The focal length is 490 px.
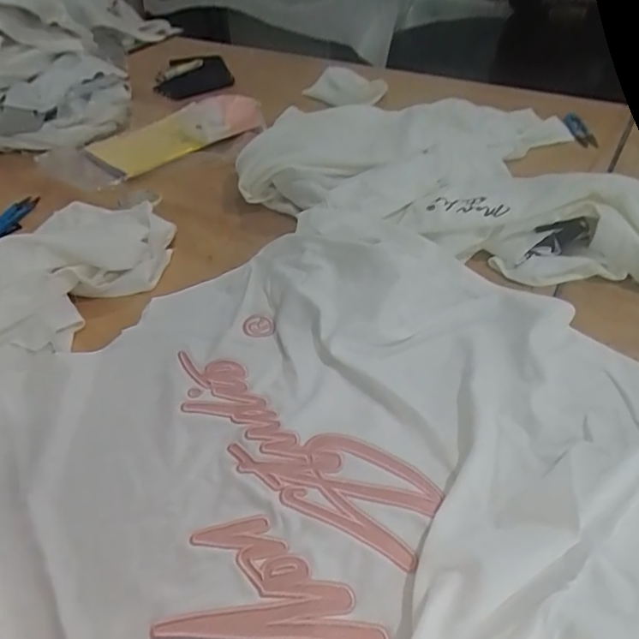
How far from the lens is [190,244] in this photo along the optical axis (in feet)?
2.197

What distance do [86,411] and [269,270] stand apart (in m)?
0.244

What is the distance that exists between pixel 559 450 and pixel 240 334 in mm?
327

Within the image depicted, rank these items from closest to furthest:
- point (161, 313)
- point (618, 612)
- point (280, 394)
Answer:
1. point (618, 612)
2. point (280, 394)
3. point (161, 313)

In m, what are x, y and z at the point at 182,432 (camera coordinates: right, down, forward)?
(-0.126, 0.104, 0.449)

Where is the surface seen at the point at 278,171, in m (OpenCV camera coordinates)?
(-0.056, -0.204, 0.674)

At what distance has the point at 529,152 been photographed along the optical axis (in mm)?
771

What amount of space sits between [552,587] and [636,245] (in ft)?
1.235

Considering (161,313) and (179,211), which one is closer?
(161,313)

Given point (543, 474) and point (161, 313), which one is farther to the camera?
point (161, 313)

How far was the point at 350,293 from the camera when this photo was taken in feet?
1.722

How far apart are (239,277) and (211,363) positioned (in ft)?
0.427

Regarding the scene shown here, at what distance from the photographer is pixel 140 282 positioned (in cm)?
60.2

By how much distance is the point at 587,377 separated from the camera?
0.465 metres

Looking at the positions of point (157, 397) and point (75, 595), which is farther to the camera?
point (157, 397)

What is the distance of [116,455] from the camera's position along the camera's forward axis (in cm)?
43.4

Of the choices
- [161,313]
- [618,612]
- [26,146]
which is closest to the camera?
[618,612]

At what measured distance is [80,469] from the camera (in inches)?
16.62

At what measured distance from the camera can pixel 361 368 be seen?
1.608ft

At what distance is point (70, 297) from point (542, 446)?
21.15 inches

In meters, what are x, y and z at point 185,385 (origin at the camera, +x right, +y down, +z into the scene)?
(-0.133, 0.066, 0.486)

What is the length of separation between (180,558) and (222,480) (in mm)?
67

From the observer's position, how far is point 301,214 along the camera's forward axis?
2.023 ft
